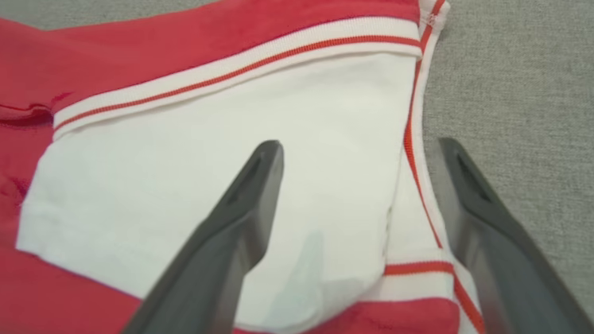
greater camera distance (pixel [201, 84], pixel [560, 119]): pixel [201, 84]
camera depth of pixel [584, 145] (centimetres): 14.1
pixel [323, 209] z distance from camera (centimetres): 14.6
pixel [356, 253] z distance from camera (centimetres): 13.3
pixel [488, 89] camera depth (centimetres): 16.2
